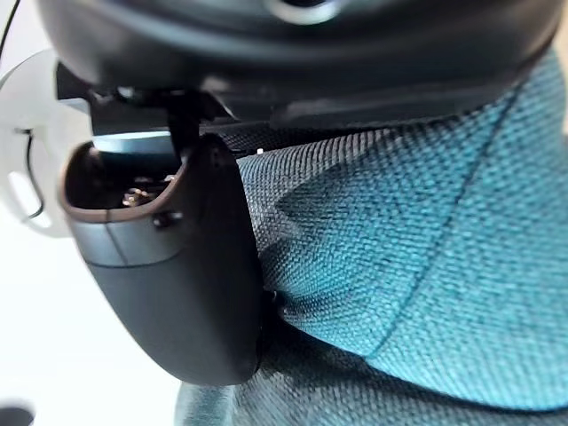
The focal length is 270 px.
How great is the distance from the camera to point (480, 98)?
4.7cm

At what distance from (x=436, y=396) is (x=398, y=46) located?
0.072 metres

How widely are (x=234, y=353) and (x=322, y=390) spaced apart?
0.025 meters

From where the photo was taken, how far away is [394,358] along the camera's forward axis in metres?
0.062

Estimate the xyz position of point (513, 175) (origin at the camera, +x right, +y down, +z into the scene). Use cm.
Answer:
(4.0, -0.8, 4.8)

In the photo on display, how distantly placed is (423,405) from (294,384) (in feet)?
0.107

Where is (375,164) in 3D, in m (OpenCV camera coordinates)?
(0.019, -0.012, 0.061)

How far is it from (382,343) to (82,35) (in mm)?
82

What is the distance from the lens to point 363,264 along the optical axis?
0.061 meters

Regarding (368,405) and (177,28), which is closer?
(177,28)

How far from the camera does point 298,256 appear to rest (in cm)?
7.0

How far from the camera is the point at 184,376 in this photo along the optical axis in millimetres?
77

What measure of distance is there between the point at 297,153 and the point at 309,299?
40 millimetres

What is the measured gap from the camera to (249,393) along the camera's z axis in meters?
0.082

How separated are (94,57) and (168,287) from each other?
0.152 ft

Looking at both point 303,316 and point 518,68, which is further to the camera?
point 303,316

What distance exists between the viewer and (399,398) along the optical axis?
0.063m

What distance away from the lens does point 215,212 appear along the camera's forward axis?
0.061 metres

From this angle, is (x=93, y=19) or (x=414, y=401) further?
(x=414, y=401)

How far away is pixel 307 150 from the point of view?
0.238ft

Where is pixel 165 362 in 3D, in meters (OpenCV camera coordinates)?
(-0.035, 0.040, 0.074)
